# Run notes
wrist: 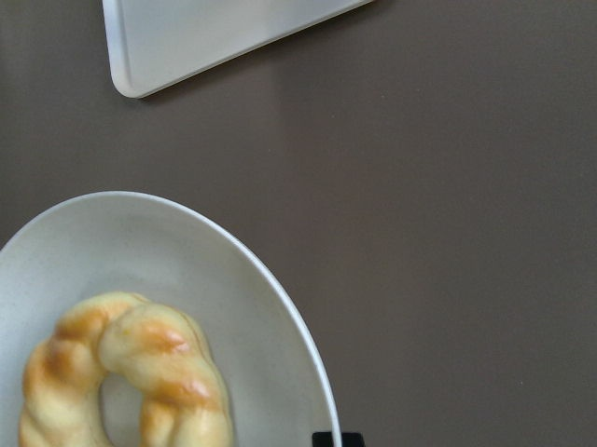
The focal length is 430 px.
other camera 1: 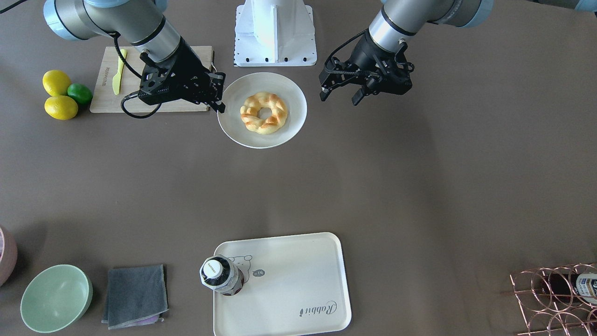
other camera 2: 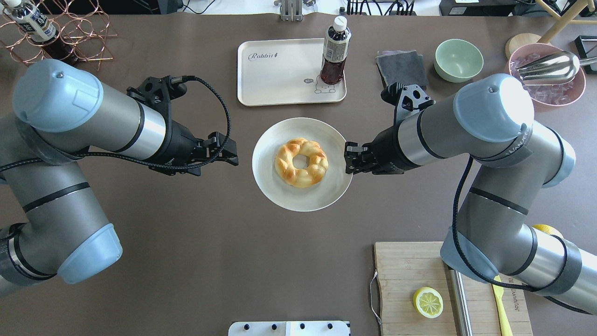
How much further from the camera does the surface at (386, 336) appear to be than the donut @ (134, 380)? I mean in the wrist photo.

I'd say 15.3 cm.

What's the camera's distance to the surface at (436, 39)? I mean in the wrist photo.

It's roughly 31.3 cm from the lens.

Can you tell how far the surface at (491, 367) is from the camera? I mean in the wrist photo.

Its depth is about 29.0 cm.

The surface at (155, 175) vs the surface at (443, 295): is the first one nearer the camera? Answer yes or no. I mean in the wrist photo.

No

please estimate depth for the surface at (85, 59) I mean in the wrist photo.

Around 46.1 cm.

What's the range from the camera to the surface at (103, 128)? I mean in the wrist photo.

It's about 44.7 cm away.

